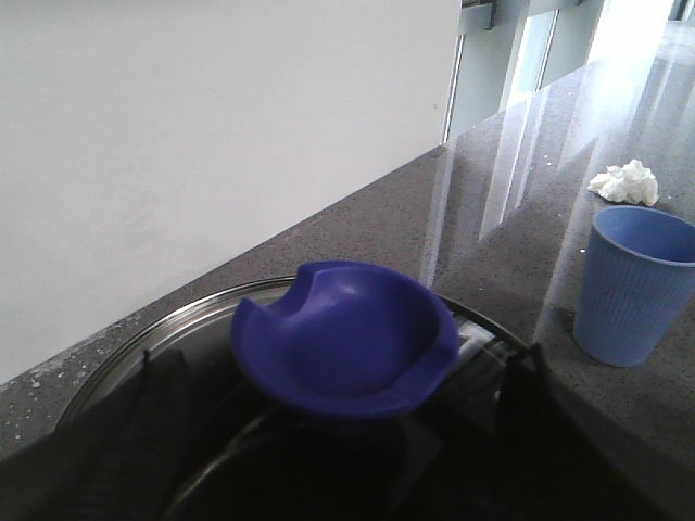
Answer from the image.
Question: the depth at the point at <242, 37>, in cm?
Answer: 41.3 centimeters

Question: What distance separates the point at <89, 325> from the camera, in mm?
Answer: 388 millimeters

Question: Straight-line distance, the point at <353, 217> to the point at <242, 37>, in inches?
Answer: 9.2 inches

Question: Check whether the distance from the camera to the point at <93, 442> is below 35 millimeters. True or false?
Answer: false

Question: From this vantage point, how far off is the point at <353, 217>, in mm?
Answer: 586 millimeters

